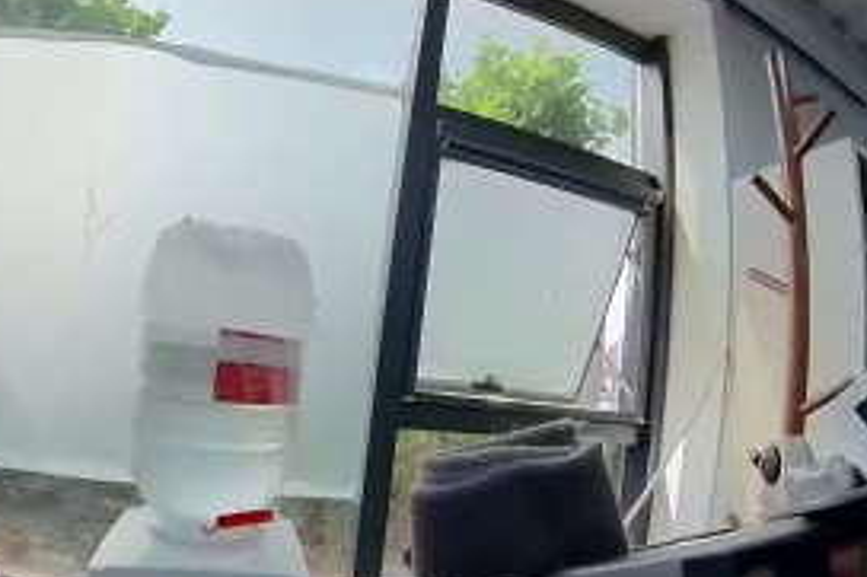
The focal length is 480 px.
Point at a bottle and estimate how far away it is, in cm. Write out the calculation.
Position in the image: (224, 291)
Edge pixels: (140, 375), (299, 388)
Apparent size = sqrt((299 - 140)^2 + (388 - 375)^2) = 160 px
Actual size ≈ 23.1 cm
Depth = focal length * actual size / apparent size = 480 * 23.1 / 160 = 69.3 cm
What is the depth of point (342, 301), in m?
1.324
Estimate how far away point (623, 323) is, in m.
1.596
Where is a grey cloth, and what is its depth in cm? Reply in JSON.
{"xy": [514, 508], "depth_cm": 17.4}
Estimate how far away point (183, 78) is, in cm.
121.4
